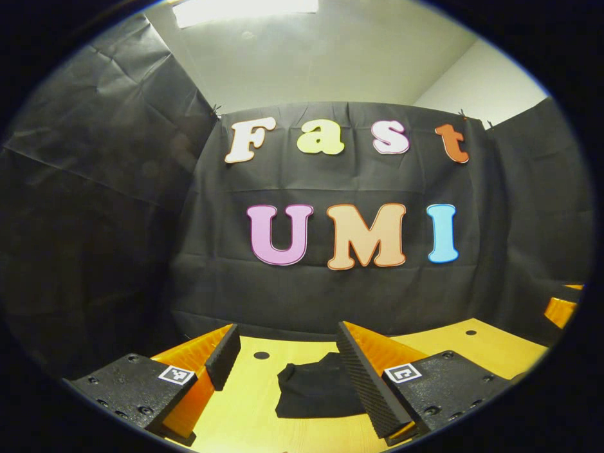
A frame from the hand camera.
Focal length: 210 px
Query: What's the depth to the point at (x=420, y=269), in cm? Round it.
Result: Approximately 74 cm
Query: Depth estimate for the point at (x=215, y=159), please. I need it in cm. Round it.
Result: Approximately 100 cm
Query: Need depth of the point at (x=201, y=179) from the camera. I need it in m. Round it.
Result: Approximately 0.96 m
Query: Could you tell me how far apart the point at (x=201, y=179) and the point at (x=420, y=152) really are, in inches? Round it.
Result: Approximately 44 in
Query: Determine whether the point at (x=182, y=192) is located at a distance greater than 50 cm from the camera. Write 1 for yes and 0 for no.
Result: 1
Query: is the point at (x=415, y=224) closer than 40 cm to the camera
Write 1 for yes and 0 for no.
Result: 0
